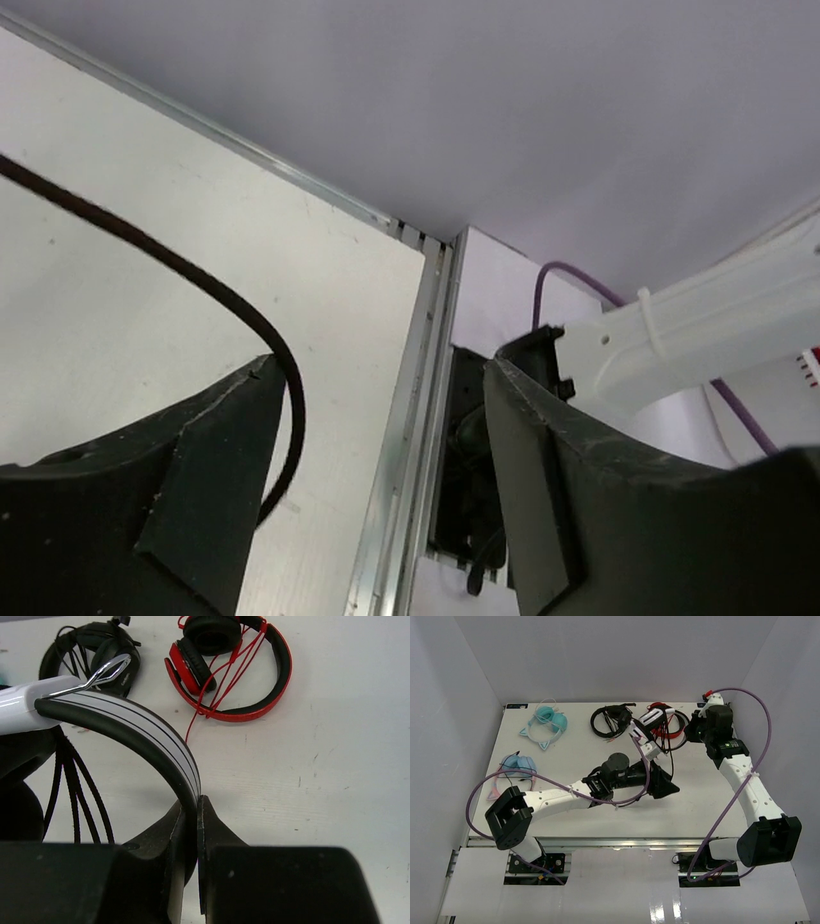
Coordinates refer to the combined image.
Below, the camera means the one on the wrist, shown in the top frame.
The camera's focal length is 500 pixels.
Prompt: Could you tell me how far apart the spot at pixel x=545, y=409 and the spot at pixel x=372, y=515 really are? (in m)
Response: Best guess: 0.320 meters.

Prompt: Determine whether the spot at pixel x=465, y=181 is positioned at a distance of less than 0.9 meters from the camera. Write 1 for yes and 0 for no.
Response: 1

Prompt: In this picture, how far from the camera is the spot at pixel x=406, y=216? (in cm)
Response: I'd estimate 62.1 centimeters.

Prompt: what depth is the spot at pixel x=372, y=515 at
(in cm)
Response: Its depth is about 38.6 centimeters.

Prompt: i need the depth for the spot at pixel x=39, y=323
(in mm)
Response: It's roughly 342 millimeters from the lens.

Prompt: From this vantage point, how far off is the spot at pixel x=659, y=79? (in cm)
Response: The spot at pixel x=659, y=79 sits about 47.4 centimeters away.

